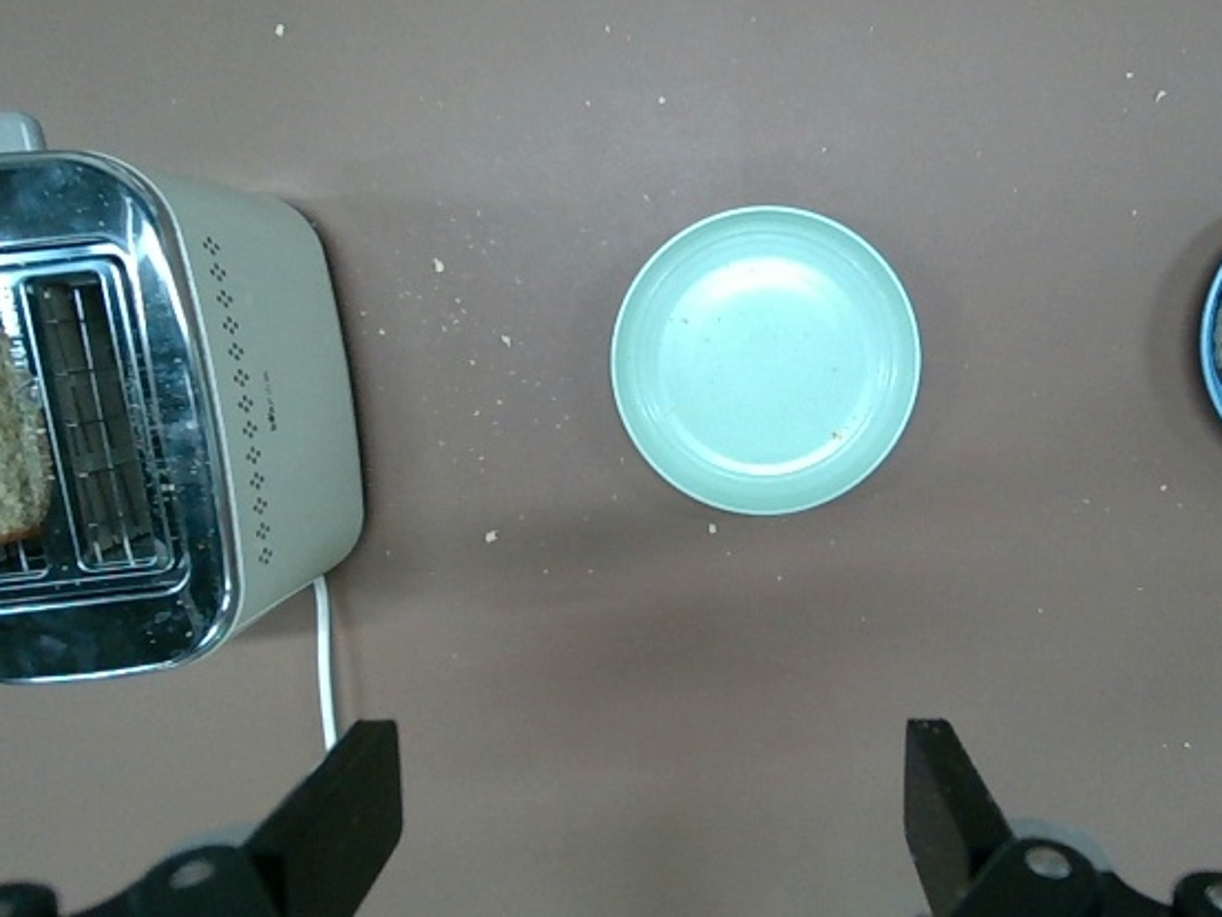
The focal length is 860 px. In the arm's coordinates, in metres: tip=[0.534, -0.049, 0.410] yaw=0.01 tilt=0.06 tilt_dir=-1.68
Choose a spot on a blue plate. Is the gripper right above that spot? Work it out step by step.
Blue plate: at (763, 359)
Going straight down, the gripper lands at: (699, 414)
Error right in the image ~ 0.043 m
Error up in the image ~ 0.036 m
Image right, in the arm's axes = (cos(yaw), sin(yaw)) = (cos(0.01), sin(0.01)) = (1.000, 0.010)
Image up, in the arm's axes = (-sin(yaw), cos(yaw)) = (-0.010, 1.000)
Move = error right * image right + error up * image up = 0.043 * (1.000, 0.010) + 0.036 * (-0.010, 1.000) = (0.043, 0.036) m
Goal = tip + move = (0.534, -0.049) + (0.043, 0.036) = (0.577, -0.013) m
Length of the move = sqrt(0.043**2 + 0.036**2) = 0.056 m
Lined up (within 0.02 m)? 0.056 >= 0.02, so no
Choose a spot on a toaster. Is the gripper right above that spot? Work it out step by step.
Toaster: at (169, 321)
Going straight down, the gripper lands at: (699, 414)
Error right in the image ~ -0.235 m
Error up in the image ~ 0.073 m
Image right, in the arm's axes = (cos(yaw), sin(yaw)) = (cos(0.01), sin(0.01)) = (1.000, 0.010)
Image up, in the arm's axes = (-sin(yaw), cos(yaw)) = (-0.010, 1.000)
Move = error right * image right + error up * image up = -0.235 * (1.000, 0.010) + 0.073 * (-0.010, 1.000) = (-0.236, 0.071) m
Goal = tip + move = (0.534, -0.049) + (-0.236, 0.071) = (0.298, 0.022) m
Length of the move = sqrt((-0.236)**2 + 0.071**2) = 0.246 m
Lined up (within 0.02 m)? 0.246 >= 0.02, so no
